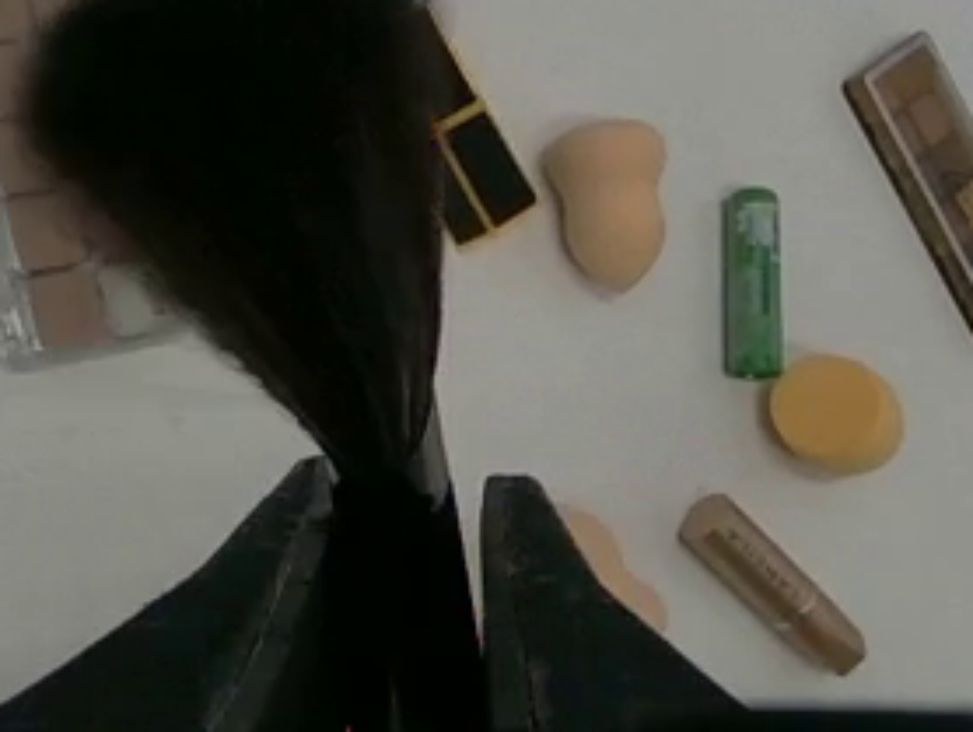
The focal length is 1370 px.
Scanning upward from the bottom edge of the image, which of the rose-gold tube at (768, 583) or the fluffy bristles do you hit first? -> the rose-gold tube
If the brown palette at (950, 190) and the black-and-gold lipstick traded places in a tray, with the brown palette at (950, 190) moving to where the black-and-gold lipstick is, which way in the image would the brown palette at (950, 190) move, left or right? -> left
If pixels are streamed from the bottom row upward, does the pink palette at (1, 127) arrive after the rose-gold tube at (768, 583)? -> yes
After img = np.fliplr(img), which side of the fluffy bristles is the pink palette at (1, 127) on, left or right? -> right
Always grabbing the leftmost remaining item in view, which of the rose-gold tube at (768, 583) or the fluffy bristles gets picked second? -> the rose-gold tube
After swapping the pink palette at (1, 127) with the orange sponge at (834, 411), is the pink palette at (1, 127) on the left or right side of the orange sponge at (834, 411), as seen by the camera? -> right
